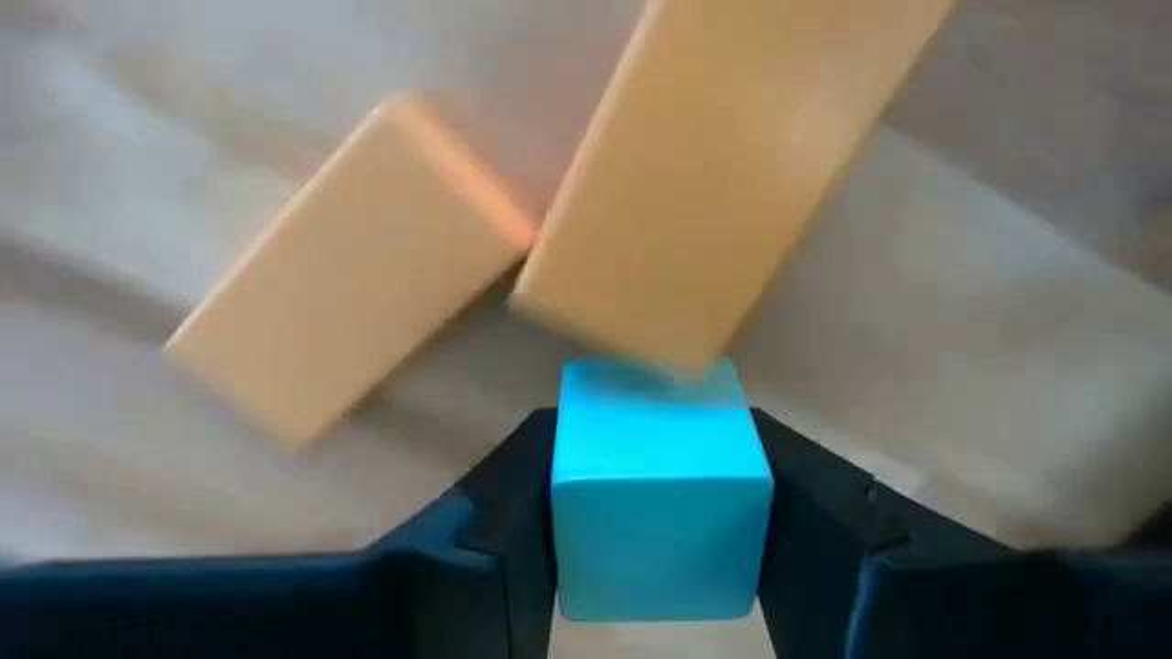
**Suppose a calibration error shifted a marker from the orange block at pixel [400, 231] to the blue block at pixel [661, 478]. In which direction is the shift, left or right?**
right

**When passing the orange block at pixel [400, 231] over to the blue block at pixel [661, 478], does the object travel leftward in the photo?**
no

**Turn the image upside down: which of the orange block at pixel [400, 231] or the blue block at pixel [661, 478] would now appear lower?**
the orange block

